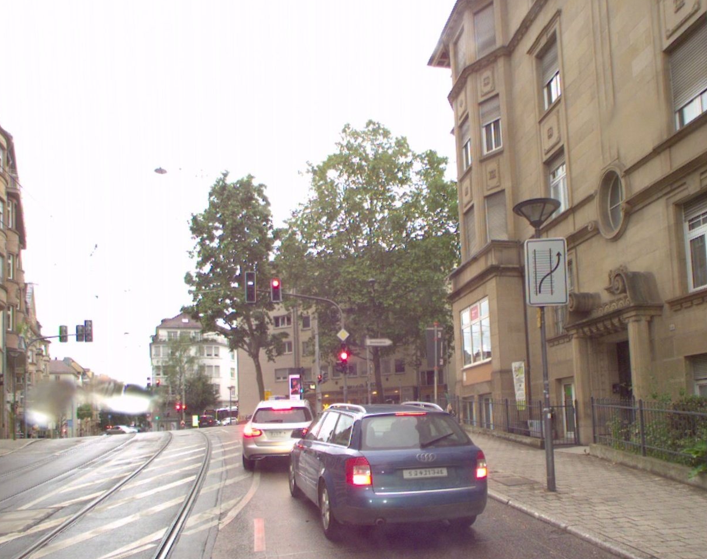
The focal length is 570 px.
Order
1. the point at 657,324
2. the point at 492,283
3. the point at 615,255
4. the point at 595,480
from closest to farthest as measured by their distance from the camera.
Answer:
the point at 595,480, the point at 657,324, the point at 615,255, the point at 492,283

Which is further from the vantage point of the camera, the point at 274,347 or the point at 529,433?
the point at 274,347

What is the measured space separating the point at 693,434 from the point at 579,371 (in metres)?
5.67

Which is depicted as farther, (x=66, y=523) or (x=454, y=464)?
(x=66, y=523)

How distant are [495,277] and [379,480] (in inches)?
556

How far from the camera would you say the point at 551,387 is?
16462mm

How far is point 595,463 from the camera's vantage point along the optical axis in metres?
10.1

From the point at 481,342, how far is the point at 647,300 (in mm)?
7648

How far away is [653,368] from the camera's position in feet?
39.8

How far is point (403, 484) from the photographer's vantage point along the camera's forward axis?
5336mm

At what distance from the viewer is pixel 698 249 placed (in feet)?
39.7

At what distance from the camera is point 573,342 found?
1444 centimetres

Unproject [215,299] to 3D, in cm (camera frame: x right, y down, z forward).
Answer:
(-1211, 202, 5052)

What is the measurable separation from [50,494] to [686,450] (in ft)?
34.1

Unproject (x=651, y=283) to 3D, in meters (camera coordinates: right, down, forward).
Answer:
(6.54, 0.15, 12.54)

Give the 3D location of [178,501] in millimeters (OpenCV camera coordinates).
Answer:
(-2616, 3268, 8015)

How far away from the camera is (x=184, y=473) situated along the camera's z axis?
36.4 feet

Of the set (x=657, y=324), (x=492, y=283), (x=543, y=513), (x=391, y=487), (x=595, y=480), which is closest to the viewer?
(x=391, y=487)

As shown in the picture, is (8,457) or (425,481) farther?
(8,457)

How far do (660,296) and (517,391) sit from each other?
229 inches

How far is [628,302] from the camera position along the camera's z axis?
13.0 meters

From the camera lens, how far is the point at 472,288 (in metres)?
20.2

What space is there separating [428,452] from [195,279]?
54.1 metres
